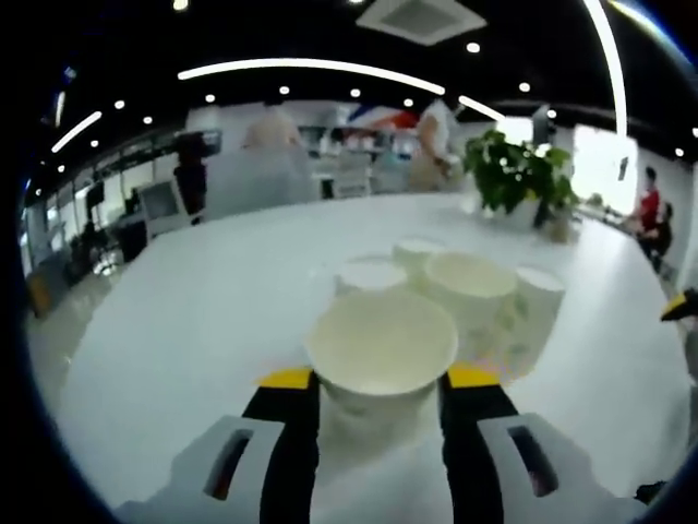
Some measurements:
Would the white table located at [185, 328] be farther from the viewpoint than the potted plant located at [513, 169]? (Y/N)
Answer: N
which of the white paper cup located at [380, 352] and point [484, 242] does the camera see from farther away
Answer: Point [484, 242]
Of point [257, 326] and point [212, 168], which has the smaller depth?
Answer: Point [257, 326]
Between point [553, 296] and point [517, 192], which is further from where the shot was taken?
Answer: Point [517, 192]
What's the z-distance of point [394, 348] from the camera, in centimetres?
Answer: 10 cm
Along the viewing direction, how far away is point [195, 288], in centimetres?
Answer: 29 cm
